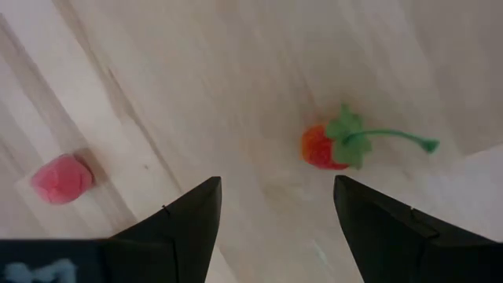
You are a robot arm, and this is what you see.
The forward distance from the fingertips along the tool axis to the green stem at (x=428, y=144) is 10 millimetres.
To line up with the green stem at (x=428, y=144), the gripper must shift right.
